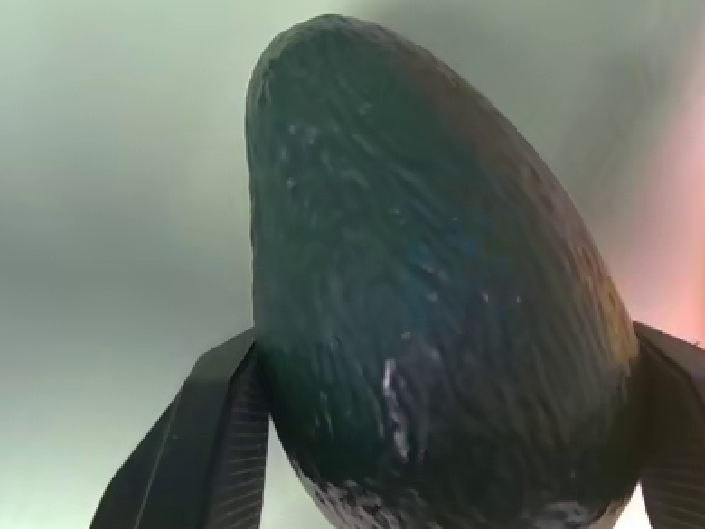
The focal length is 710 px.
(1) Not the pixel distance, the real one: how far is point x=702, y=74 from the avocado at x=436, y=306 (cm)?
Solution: about 13.6 cm
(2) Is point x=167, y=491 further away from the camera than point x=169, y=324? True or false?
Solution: false
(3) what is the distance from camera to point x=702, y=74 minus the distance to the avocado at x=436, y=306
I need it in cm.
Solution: about 9.1 cm
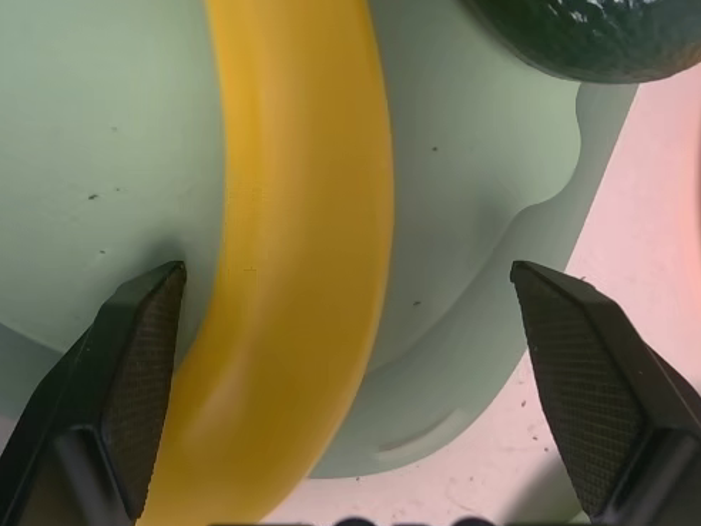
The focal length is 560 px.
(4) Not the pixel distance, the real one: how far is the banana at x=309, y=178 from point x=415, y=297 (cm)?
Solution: about 6.1 cm
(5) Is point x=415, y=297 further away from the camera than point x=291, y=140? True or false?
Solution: true
